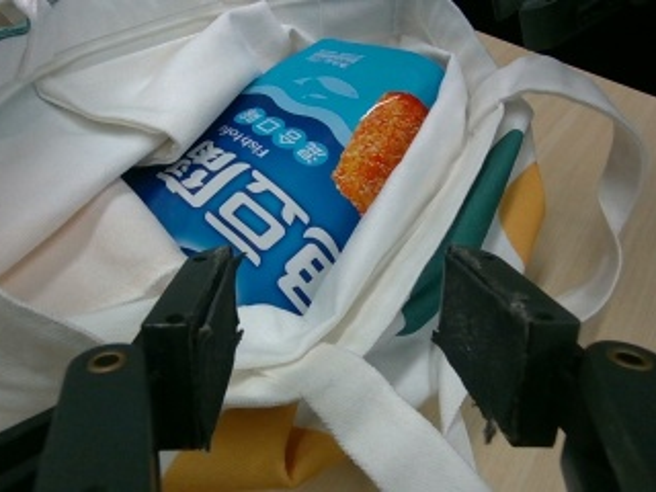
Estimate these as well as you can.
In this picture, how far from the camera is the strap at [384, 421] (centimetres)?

12.6 cm or so.

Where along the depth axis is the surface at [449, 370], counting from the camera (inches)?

Its depth is about 7.5 in.

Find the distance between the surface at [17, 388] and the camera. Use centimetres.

About 11.3 cm from the camera.

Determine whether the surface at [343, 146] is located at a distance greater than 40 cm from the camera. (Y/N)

N

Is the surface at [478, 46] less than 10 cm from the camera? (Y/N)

N

